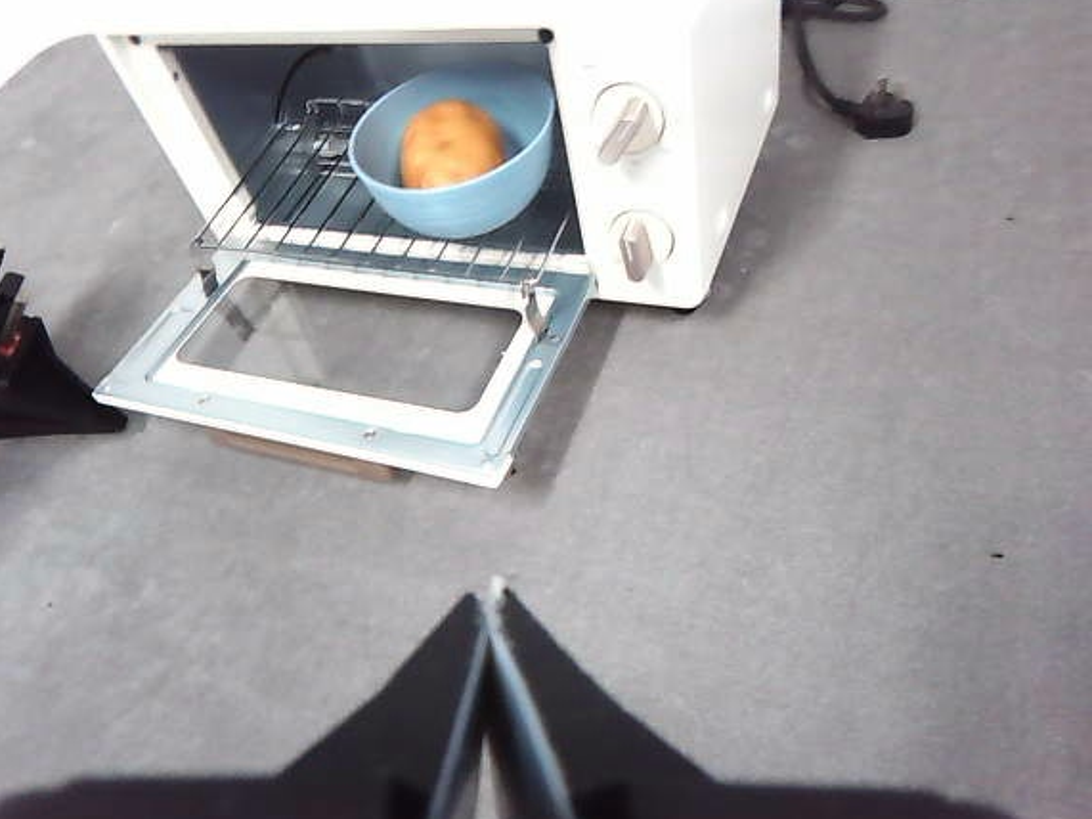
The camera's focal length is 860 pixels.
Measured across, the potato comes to 0.056 m.
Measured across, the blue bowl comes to 0.117 m.
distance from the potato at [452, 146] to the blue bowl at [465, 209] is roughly 0.035 m
